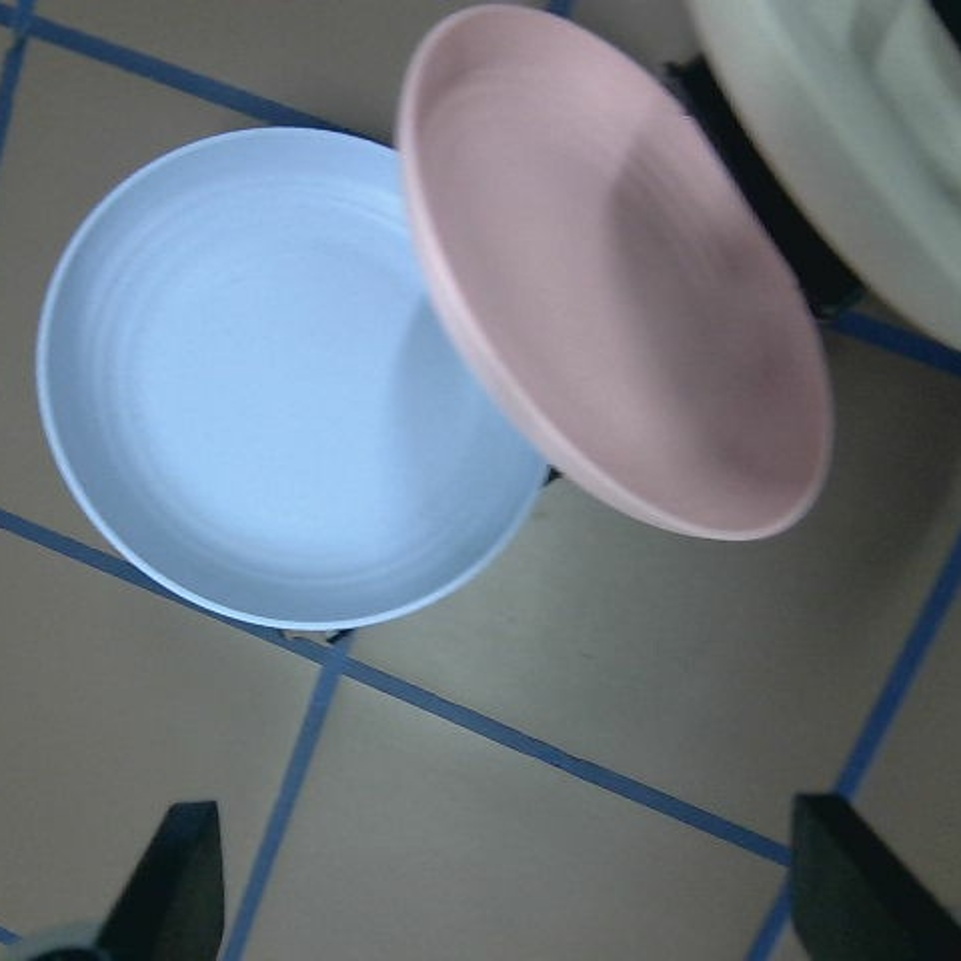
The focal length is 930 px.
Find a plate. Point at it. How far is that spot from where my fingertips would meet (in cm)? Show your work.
Where the fingertips would meet: at (499, 817), depth ≈ 16.0 cm
Plate: at (269, 425), depth ≈ 38.7 cm
Forward = object depth - fingertip depth = 38.7 - 16.0 = 22.7 cm
Right of the fingertips ≈ -7.9 cm
Down from the fingertips ≈ -8.2 cm
Straight-line distance = √(forward² + right² + down²) = √(22.7² + (-7.9)² + (-8.2)²) = 25.4 cm
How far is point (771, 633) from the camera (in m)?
0.423
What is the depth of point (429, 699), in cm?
45.7
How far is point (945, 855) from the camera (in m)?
0.426
